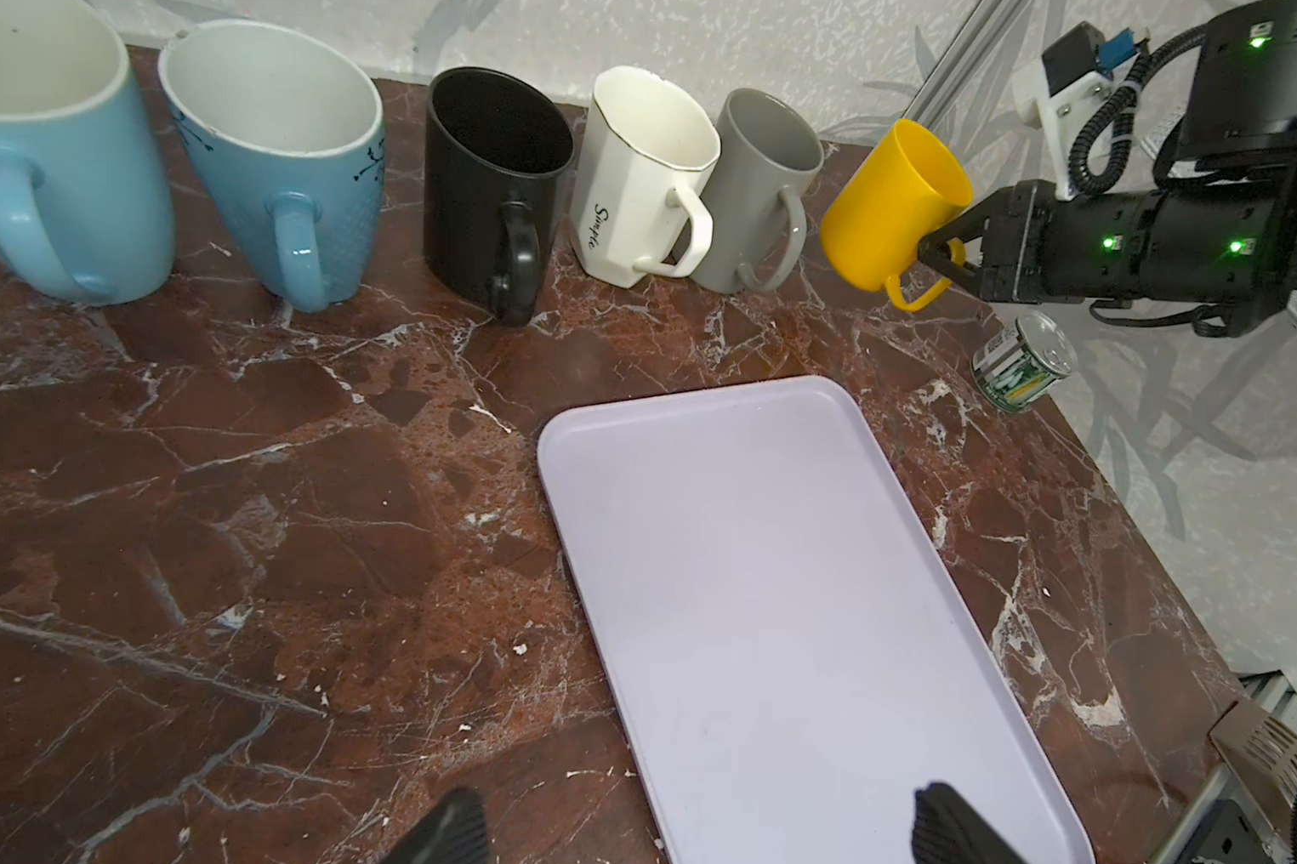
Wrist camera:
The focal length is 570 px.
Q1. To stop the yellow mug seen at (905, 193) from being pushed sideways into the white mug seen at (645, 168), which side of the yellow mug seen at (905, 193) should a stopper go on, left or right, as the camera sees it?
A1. Left

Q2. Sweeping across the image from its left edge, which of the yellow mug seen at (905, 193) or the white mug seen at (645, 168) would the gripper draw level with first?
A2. The white mug

